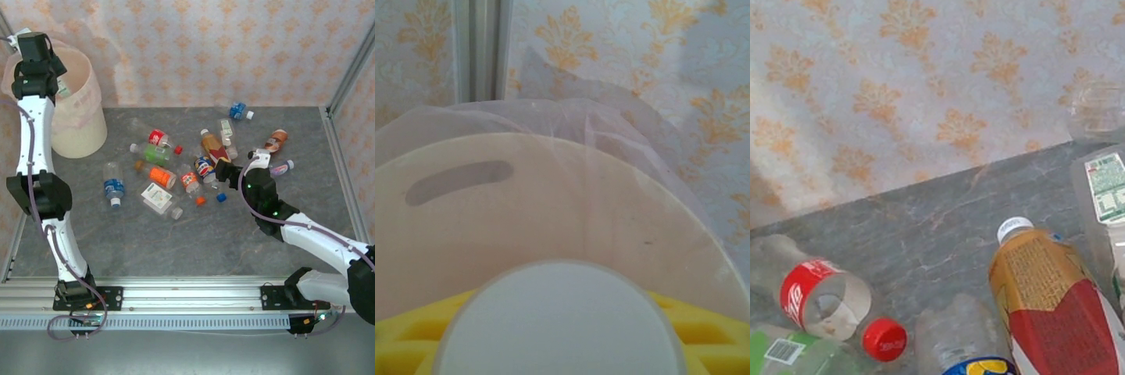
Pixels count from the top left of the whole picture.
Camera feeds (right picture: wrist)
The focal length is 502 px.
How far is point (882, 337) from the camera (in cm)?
35.7
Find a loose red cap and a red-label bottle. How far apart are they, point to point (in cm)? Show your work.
Loose red cap: pixel (884, 338), depth ≈ 35.8 cm
Red-label bottle: pixel (814, 293), depth ≈ 39.5 cm
Offset across the image ≈ 7.1 cm
Depth offset = 39.5 - 35.8 = 3.7 cm
Total distance = sqrt(offset across the image^2 + depth offset^2) = sqrt(7.1^2 + 3.7^2) = 8.0 cm
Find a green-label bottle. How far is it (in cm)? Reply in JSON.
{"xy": [788, 374], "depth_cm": 34.2}
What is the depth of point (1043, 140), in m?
0.539
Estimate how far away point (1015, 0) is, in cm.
45.0
